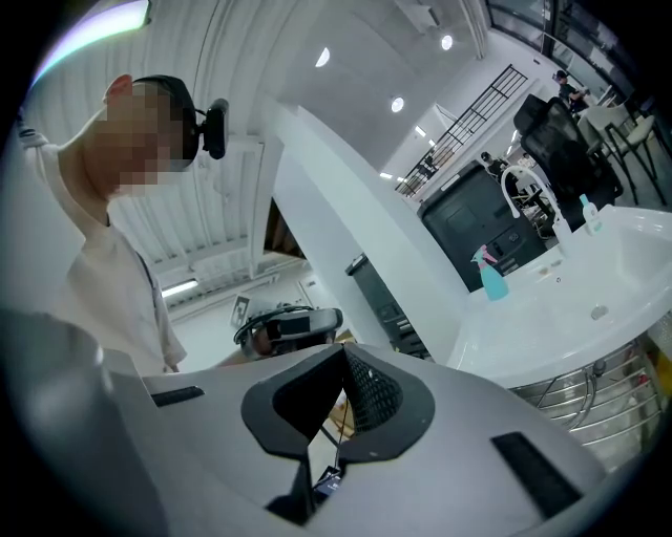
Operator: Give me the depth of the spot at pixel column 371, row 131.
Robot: 3558 millimetres.
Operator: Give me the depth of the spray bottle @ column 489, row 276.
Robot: 438 millimetres.
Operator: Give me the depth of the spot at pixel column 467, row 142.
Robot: 3468 millimetres.
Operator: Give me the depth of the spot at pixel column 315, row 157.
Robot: 714 millimetres.
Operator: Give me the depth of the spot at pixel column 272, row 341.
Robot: 195 millimetres.
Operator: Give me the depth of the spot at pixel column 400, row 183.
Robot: 5279 millimetres.
